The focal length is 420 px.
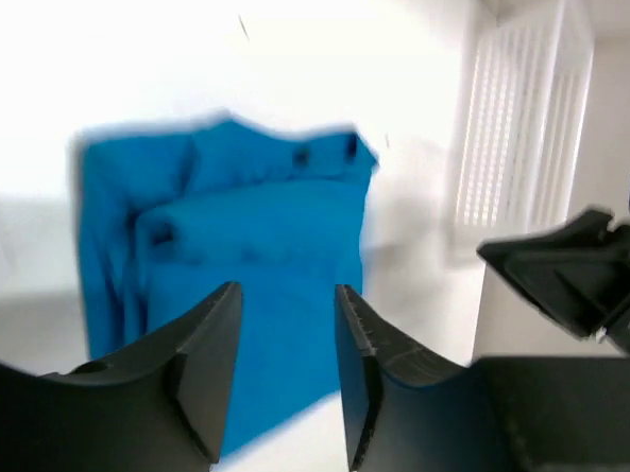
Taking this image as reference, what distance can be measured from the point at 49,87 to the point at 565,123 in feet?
2.540

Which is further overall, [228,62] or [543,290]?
[543,290]

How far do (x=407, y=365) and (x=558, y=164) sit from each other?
77.7cm

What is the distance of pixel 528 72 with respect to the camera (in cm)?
54.0

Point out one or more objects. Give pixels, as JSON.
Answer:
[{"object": "white mesh basket", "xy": [522, 126]}]

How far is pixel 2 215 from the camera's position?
183 mm

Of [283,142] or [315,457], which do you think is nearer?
[283,142]

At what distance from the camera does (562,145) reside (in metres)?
0.723

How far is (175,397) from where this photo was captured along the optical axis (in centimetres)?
7.2

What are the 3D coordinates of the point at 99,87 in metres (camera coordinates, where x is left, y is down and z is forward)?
(0.109, -0.075, 0.208)

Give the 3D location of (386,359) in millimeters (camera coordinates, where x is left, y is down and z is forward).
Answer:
(-14, 24, 80)

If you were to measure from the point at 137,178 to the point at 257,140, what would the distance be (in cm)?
9.9

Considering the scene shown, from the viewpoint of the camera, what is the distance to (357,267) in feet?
1.327

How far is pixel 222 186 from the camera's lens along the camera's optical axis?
0.270 m

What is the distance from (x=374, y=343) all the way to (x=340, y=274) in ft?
0.972

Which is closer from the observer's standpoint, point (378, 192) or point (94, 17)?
point (94, 17)

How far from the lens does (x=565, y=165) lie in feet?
2.358

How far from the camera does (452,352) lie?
0.674 metres
